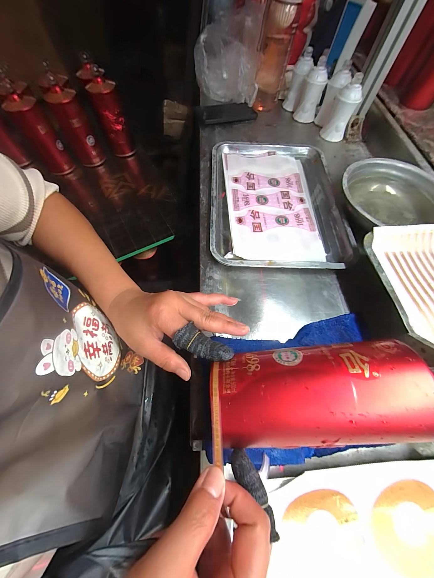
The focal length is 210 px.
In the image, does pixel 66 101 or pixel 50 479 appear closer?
pixel 50 479

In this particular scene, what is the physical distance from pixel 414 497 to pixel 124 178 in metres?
0.909

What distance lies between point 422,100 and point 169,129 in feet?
2.553

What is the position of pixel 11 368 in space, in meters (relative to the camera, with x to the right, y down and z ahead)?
(-0.130, 0.051, 0.133)

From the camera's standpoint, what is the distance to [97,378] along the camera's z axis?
215 mm

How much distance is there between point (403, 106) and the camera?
58.8 centimetres

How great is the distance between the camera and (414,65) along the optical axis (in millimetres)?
619

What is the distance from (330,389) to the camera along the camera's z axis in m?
0.166

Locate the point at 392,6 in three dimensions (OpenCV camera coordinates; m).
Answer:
(0.336, -0.542, 0.400)

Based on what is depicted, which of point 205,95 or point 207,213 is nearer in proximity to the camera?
point 207,213

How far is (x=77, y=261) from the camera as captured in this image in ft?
0.893

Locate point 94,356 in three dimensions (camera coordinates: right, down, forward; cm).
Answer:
(-12.8, 7.0, 21.8)

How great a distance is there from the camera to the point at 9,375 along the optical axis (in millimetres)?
131

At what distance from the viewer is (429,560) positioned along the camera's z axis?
0.215 m

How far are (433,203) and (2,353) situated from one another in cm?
64.4

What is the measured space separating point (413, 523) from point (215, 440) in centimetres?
25.4

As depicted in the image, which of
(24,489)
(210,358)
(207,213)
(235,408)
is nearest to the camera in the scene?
(24,489)

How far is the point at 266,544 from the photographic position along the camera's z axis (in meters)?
0.127

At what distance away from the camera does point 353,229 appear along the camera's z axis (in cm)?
38.5

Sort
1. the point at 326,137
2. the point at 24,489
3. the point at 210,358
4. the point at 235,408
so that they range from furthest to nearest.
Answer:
1. the point at 326,137
2. the point at 210,358
3. the point at 235,408
4. the point at 24,489

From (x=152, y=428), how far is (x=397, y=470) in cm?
29.2

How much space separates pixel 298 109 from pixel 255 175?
0.301 m

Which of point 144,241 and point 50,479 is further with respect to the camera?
point 144,241
